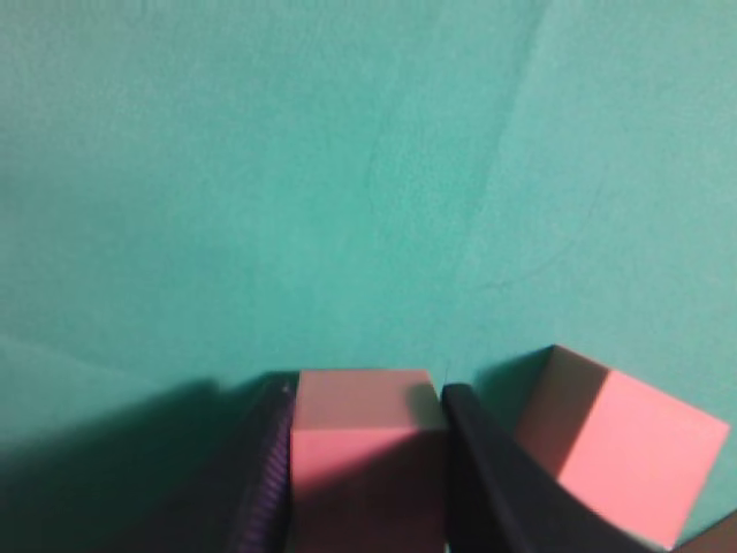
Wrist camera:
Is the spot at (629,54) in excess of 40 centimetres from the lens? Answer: No.
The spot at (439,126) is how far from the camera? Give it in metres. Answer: Roughly 0.144 metres.
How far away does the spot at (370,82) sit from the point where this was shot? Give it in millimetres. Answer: Roughly 143 millimetres.
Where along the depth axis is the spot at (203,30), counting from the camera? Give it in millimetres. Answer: Roughly 140 millimetres.
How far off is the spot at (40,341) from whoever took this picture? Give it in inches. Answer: Roughly 5.6 inches.
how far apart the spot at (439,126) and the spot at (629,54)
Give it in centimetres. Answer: Roughly 5.3 centimetres.
